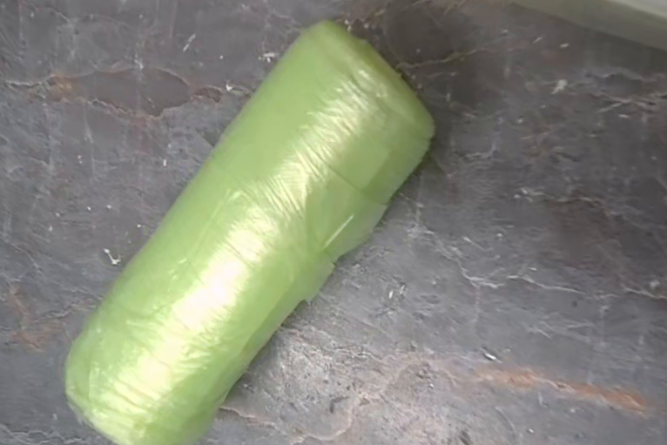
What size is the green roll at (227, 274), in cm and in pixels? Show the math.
Actual size ≈ 13.6 cm
Edge pixels: (107, 435), (386, 63)
Size in the image = √((386 - 107)² + (435 - 63)²) = 465 px
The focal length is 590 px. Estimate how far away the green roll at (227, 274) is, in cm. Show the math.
Distance = focal length · actual size / size in the image = 590 · 13.6 / 465 = 17.3 cm
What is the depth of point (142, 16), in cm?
21.8
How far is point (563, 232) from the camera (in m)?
0.185
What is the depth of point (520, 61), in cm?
18.2
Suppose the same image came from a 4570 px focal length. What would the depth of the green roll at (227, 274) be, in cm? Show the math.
Distance = focal length · actual size / size in the image = 4570 · 13.6 / 465 = 133.7 cm
